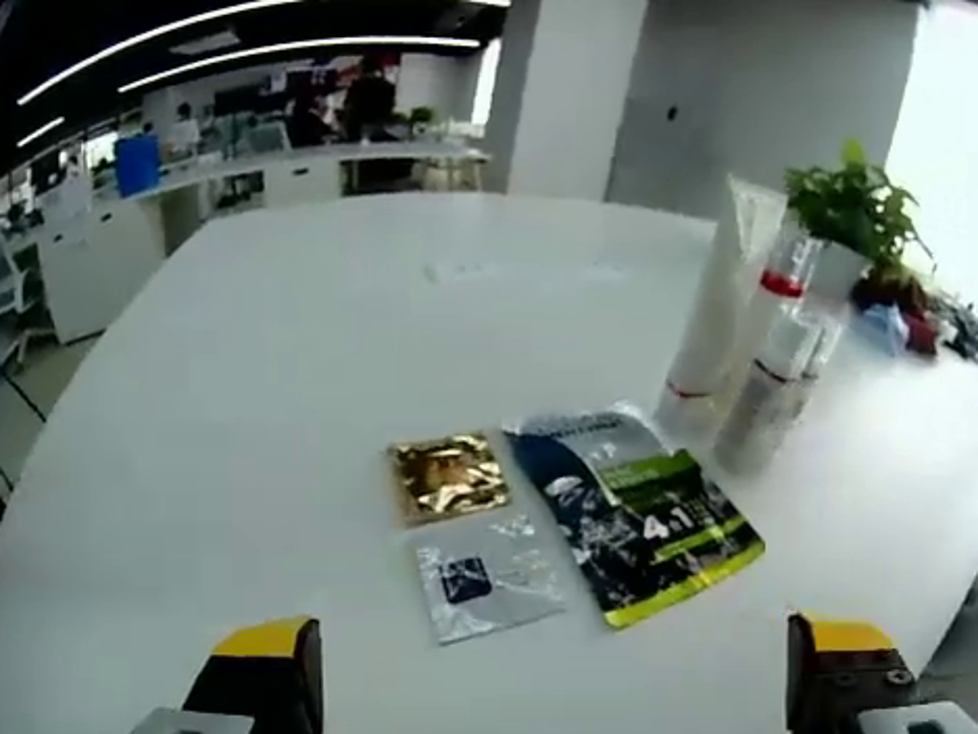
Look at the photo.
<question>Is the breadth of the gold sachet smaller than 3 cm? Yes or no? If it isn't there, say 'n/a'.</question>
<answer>No.</answer>
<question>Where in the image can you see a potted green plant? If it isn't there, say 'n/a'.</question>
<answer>x=853, y=209</answer>
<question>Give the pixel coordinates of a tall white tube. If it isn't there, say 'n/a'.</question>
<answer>x=722, y=292</answer>
